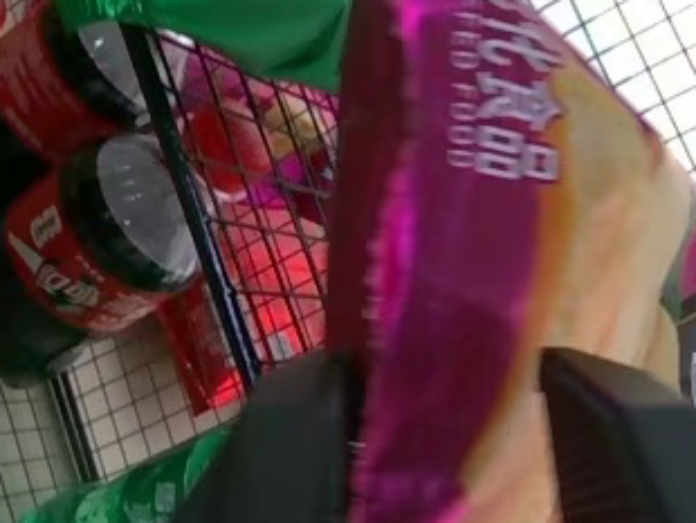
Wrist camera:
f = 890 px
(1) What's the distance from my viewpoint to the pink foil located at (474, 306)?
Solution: Around 0.102 m.
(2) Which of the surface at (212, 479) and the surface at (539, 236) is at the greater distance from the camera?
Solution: The surface at (539, 236).
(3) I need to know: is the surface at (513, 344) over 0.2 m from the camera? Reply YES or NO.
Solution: NO.
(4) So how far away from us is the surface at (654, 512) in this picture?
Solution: Around 0.067 m.
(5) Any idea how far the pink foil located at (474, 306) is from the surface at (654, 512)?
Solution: Around 0.039 m.
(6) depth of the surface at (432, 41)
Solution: Around 0.107 m.
